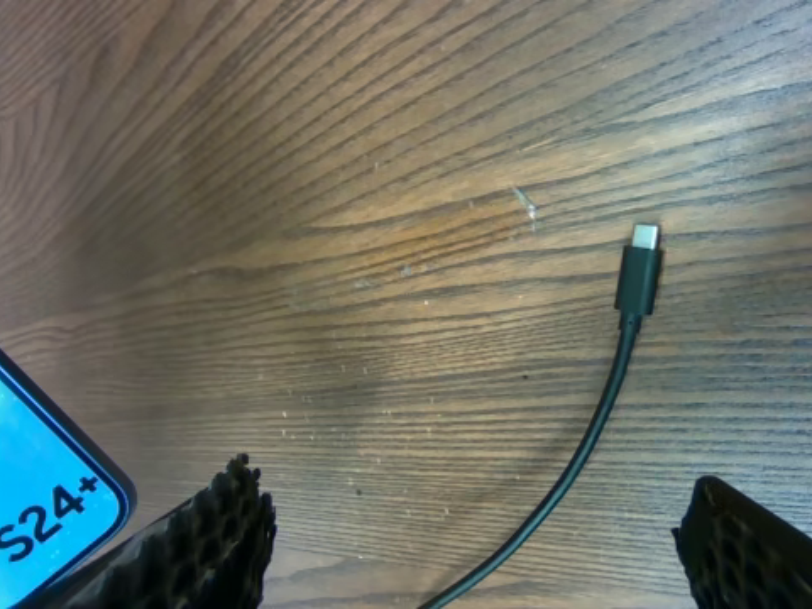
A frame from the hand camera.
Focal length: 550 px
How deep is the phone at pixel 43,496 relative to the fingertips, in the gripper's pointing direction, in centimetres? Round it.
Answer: 3
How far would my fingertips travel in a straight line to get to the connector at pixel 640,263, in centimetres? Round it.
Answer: 9
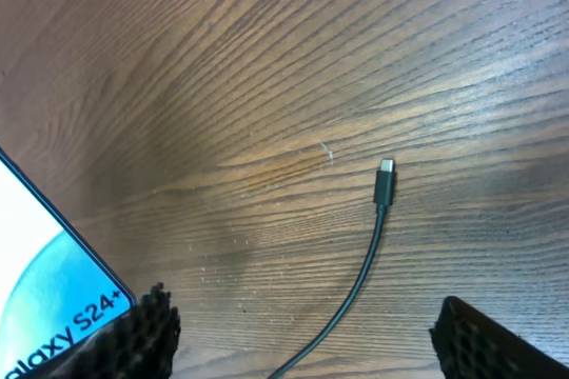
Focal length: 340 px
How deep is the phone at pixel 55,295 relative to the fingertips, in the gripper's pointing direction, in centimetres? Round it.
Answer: 6
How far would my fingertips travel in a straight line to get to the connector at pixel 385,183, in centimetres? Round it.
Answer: 12
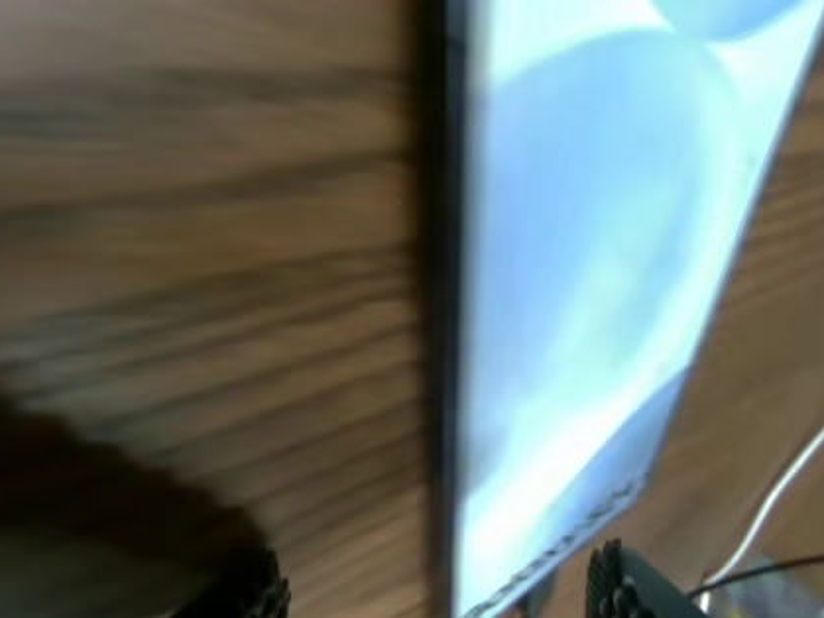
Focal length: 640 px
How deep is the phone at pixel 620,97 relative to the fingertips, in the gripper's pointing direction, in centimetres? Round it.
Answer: 1
